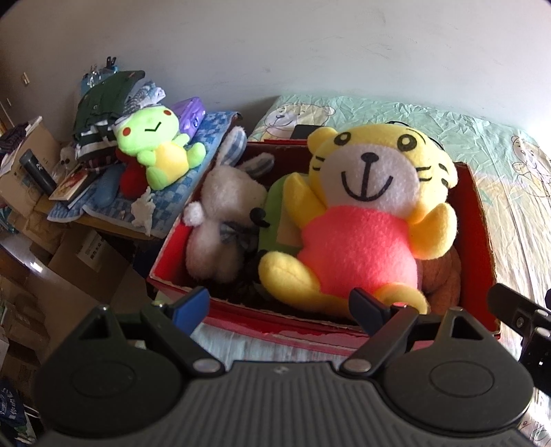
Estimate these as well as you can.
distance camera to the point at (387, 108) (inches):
20.7
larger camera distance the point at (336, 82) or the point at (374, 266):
point at (336, 82)
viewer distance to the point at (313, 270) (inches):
7.2
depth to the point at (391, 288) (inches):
5.7
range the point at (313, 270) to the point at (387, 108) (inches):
20.4
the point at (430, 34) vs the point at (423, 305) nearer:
point at (423, 305)
